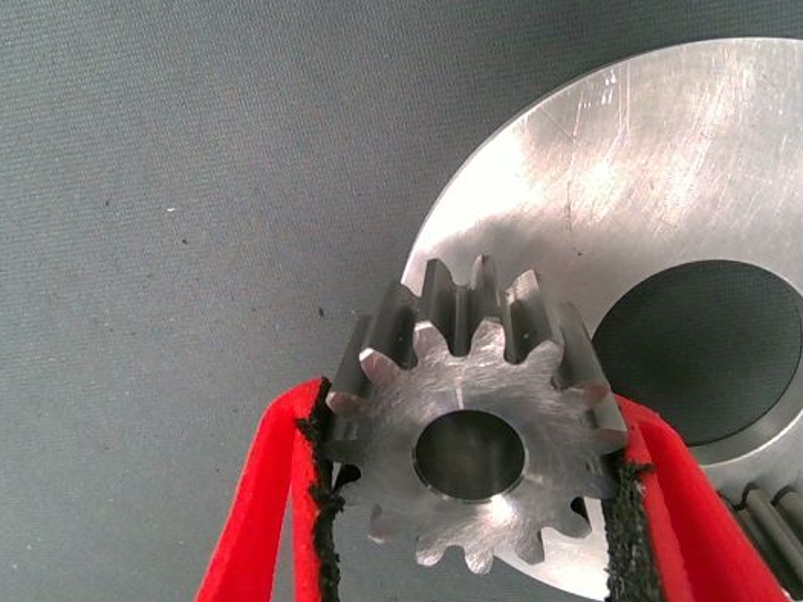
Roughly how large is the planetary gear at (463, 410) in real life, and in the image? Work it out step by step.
Physical size: about 4.3 cm
Opposite edges: (415, 295), (527, 563)
Apparent size = sqrt((527 - 415)^2 + (563 - 295)^2) = 290 px
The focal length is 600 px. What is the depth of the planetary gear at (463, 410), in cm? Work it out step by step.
Depth = focal length * physical size / apparent size = 600 * 4.3 / 290 = 8.9 cm
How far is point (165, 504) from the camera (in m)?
0.156
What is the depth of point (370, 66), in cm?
11.9
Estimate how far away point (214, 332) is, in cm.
14.0
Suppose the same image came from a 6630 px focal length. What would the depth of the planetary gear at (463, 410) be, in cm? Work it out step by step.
Depth = focal length * physical size / apparent size = 6630 * 4.3 / 290 = 98.3 cm
